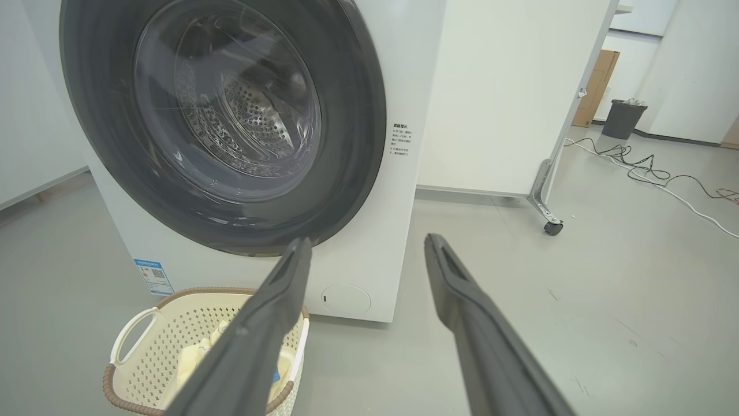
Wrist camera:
lens-to-wheeled stand leg @ (538, 203) distance: 113.6cm
distance from camera to the point at (678, 236): 110.4cm
the dark bin @ (623, 118) depth from viewpoint: 238.7cm
range to the point at (432, 144): 107.5cm
viewer distance to the white washing machine @ (398, 190): 47.3cm
lens-to-cream basket @ (172, 329) distance: 53.7cm
farther from viewpoint the point at (443, 342) vs the point at (171, 155): the point at (443, 342)
